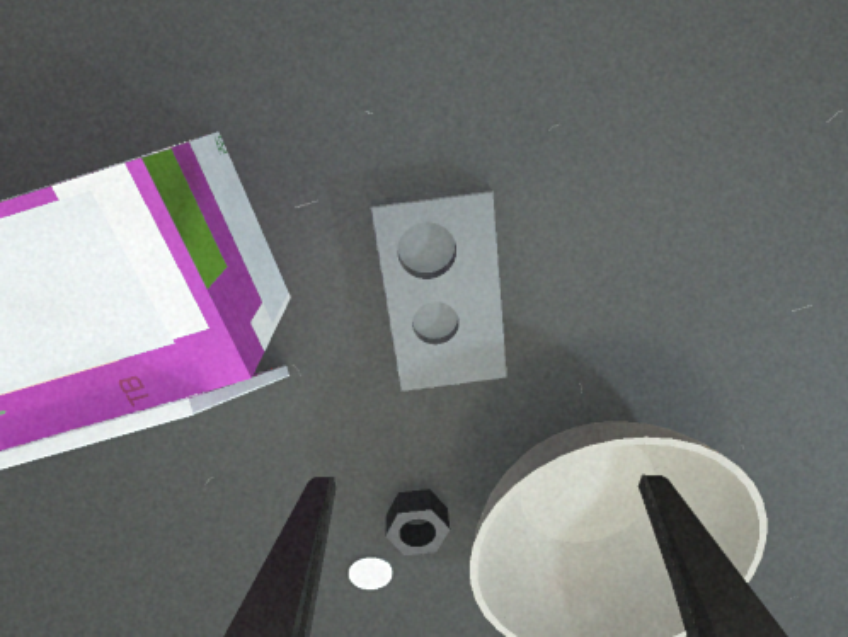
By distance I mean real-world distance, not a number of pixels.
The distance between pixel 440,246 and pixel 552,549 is 16 cm.
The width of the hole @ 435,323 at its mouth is 2 cm.
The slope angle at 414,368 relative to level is 0°.
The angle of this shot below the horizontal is 65°.
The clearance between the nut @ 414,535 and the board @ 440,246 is 6 cm.
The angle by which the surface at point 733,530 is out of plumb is 22°.
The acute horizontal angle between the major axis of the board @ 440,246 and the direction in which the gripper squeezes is 84°.
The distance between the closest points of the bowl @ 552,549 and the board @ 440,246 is 3 cm.
